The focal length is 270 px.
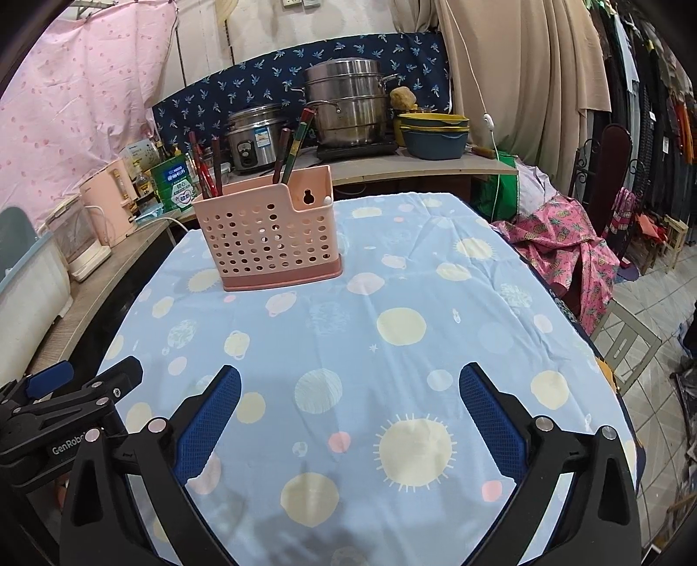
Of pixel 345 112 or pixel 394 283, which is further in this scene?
pixel 345 112

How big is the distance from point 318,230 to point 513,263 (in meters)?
0.287

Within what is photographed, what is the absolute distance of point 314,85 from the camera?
2.270 feet

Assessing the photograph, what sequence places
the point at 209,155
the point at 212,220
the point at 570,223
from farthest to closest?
1. the point at 209,155
2. the point at 570,223
3. the point at 212,220

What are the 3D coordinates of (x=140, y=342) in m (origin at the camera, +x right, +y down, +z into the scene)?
(-0.319, 0.076, 0.312)

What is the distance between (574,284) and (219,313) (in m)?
0.934

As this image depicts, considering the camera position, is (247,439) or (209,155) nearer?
(247,439)

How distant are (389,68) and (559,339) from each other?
4.073ft

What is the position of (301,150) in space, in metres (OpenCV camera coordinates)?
(-0.229, -0.665, 1.129)

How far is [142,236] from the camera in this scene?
565mm

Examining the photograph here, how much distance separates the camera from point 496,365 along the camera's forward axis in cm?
23.6

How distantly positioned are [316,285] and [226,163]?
2.884ft

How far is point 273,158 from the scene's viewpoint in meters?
0.904

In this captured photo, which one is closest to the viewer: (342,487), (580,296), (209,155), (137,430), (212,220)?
(342,487)

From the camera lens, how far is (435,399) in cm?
22.2

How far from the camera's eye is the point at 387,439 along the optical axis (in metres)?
0.201

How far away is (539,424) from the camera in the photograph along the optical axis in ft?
0.204

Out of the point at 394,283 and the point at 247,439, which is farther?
the point at 394,283

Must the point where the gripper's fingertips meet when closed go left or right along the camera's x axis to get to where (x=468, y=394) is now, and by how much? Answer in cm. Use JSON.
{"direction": "right", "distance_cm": 4.9}

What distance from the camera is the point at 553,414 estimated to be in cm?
18.0

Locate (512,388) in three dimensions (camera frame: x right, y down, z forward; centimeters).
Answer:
(15.4, 9.1, 21.3)

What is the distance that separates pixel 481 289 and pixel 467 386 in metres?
0.250

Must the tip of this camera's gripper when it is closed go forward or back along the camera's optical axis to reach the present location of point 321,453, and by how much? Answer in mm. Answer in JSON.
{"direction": "forward", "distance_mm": 67}

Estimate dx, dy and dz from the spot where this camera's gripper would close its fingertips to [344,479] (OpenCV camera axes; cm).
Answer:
(-0.6, 11.2, 4.8)

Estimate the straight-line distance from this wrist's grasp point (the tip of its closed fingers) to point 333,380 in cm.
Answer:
13.2

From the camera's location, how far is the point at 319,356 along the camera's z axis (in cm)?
27.4

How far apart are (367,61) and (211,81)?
2.497ft
